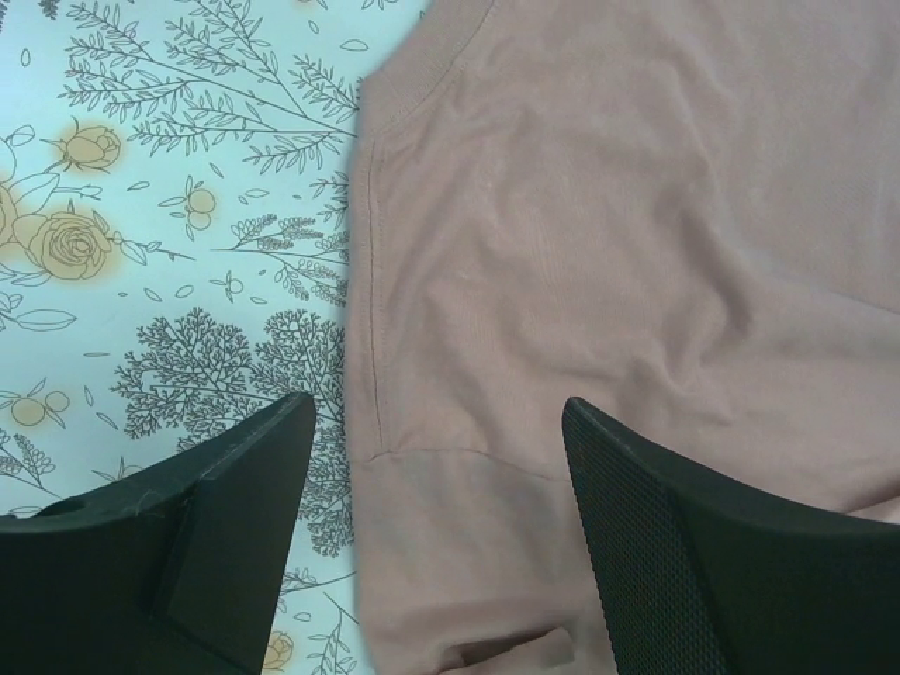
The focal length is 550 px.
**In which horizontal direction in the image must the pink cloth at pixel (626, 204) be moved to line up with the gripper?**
Left

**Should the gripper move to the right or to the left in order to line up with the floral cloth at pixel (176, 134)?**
Left

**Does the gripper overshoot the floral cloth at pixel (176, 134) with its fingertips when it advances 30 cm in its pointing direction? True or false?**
True

